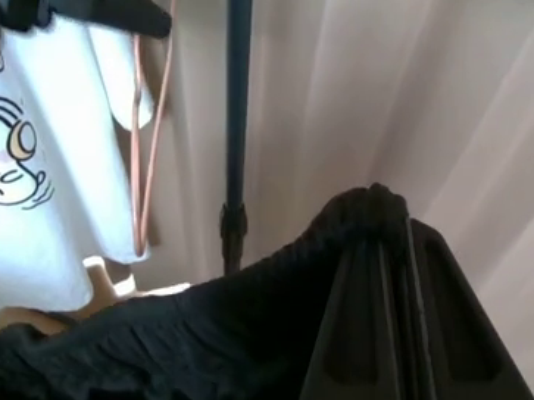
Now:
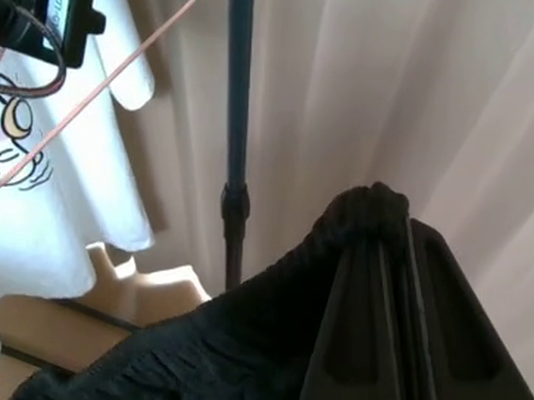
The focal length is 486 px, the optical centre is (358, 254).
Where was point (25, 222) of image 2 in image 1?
[27, 240]
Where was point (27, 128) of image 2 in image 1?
[31, 150]
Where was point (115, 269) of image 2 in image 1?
[114, 287]
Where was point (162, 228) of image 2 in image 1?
[159, 243]
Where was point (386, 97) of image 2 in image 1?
[380, 115]
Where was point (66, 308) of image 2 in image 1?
[64, 323]
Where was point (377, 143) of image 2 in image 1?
[372, 160]
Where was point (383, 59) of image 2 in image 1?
[377, 79]
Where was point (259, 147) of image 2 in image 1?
[257, 165]
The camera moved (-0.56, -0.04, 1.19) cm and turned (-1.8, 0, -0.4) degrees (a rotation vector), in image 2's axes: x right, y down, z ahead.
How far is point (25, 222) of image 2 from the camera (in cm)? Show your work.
In image 1: (27, 240)
Lens distortion: small
Corrected for the turn = (27, 240) rotated by (1.8, 0, 0.4) degrees = (27, 222)
Disparity in x = 27 - 25 = 2 px, too small to triangulate
Depth: about 77.5 cm
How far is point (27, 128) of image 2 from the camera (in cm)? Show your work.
In image 1: (31, 150)
Lens distortion: small
Corrected for the turn = (31, 150) rotated by (1.8, 0, 0.4) degrees = (29, 132)
Disparity in y = 132 - 128 = 4 px, too small to triangulate
Depth: about 66.5 cm
